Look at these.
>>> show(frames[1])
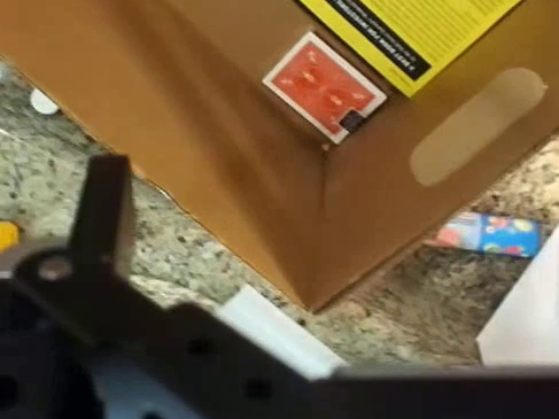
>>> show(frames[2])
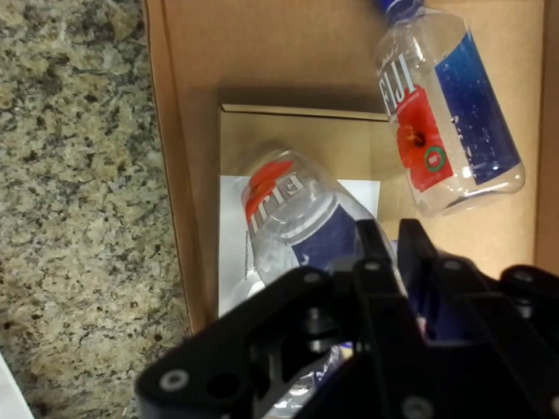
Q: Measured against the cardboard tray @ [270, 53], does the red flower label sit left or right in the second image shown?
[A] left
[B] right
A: [B]
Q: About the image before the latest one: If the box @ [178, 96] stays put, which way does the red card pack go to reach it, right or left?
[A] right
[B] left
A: [B]
